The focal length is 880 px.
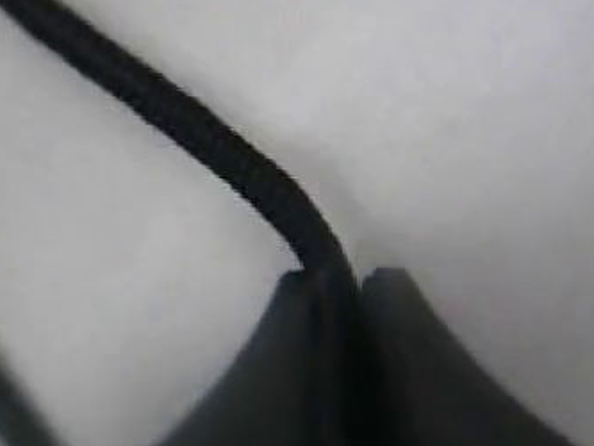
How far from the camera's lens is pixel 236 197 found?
0.144m

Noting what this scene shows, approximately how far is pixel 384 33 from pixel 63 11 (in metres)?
0.054

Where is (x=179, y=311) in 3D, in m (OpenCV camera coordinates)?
(-0.019, 0.014, 0.146)

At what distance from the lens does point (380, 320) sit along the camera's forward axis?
0.330 feet

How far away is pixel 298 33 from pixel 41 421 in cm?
7.6

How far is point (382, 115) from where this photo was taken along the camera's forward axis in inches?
5.48

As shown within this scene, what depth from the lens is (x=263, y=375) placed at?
0.090 meters

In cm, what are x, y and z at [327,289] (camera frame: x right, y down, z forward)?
(0.4, 0.8, 11.0)

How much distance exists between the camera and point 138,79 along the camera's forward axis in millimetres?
144

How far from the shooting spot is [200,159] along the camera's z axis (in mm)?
143

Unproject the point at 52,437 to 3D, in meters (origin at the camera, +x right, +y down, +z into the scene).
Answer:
(-0.039, 0.035, 0.150)

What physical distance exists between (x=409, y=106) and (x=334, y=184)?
1.7cm

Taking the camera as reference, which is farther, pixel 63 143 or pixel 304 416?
pixel 63 143

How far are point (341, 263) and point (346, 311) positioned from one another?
3.1cm

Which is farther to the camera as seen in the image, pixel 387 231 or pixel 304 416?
pixel 387 231

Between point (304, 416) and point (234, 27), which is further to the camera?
point (234, 27)

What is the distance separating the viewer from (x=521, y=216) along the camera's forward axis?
13.7cm

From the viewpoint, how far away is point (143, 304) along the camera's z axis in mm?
147

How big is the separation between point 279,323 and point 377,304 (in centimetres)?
1.2

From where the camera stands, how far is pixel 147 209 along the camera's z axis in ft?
0.479
